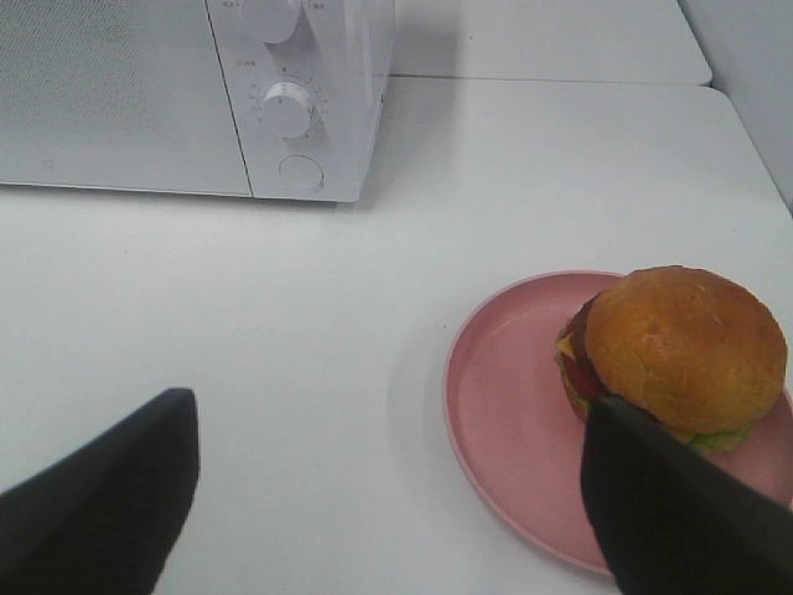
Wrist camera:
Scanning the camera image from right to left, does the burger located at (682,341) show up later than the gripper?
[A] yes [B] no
[B]
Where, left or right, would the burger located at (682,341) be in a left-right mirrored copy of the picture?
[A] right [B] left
[B]
